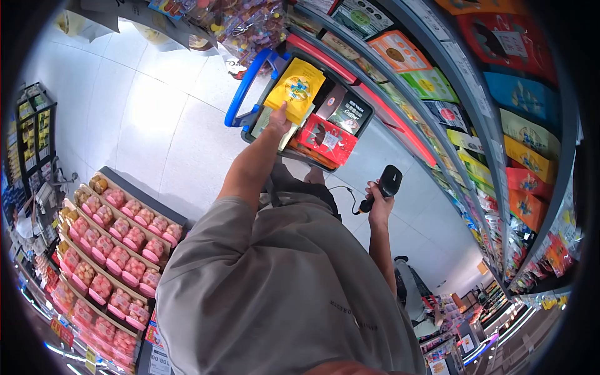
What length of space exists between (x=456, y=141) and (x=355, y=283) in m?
0.694

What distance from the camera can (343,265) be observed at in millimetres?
296

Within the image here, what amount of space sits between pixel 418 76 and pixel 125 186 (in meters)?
2.153

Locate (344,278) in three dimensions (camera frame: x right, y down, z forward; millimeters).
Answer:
(79, 144, 276)

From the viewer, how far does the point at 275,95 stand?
59.9 centimetres

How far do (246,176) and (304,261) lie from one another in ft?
0.682

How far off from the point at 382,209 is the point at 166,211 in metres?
1.728

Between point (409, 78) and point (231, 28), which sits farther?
point (409, 78)

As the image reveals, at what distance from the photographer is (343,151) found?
78.7 cm

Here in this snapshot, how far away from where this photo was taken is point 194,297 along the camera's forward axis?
0.470 feet

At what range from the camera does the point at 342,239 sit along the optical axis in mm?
348

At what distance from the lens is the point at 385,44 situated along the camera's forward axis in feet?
1.146

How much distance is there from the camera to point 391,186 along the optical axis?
483mm

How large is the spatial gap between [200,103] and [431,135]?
4.743ft

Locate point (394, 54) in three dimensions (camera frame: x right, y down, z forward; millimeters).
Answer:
(262, -349, 360)

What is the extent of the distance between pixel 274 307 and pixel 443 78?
58.5 centimetres

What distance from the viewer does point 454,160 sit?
638 millimetres

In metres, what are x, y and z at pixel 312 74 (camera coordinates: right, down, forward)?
(0.061, -0.401, 0.589)

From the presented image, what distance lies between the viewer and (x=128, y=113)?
0.992 metres
